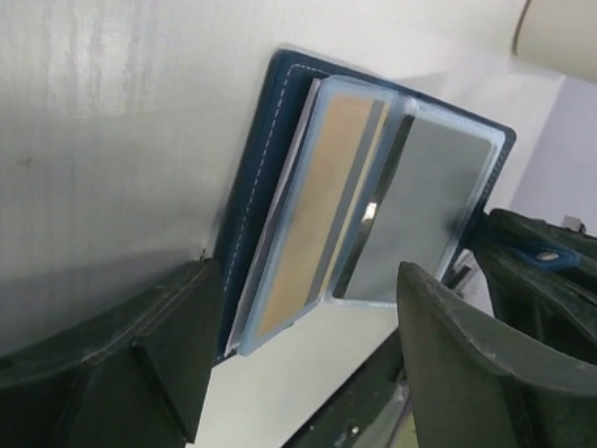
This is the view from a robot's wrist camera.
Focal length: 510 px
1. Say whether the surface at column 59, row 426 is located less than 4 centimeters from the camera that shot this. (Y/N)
N.
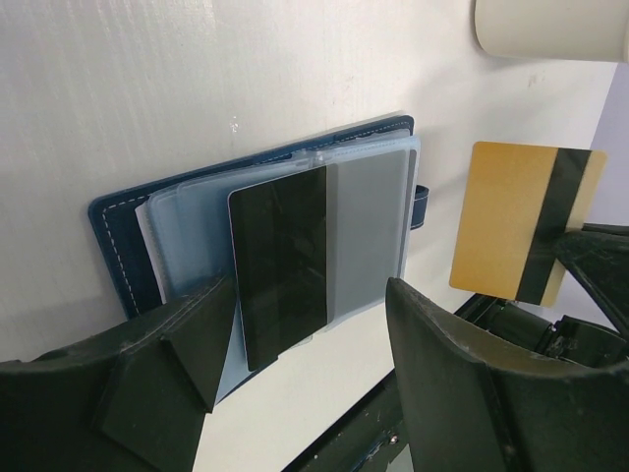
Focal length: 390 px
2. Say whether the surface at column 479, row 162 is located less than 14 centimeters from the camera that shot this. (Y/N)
N.
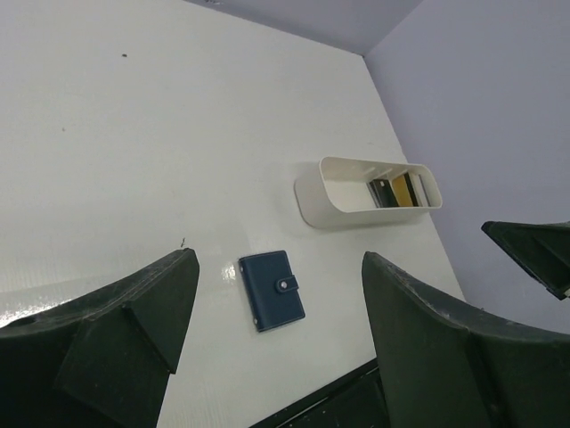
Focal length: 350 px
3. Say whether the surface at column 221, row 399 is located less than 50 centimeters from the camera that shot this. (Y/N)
Y.
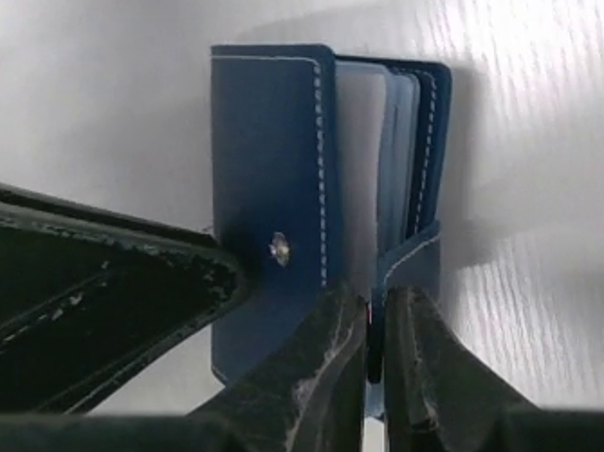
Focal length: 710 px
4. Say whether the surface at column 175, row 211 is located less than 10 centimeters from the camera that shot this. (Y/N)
N.
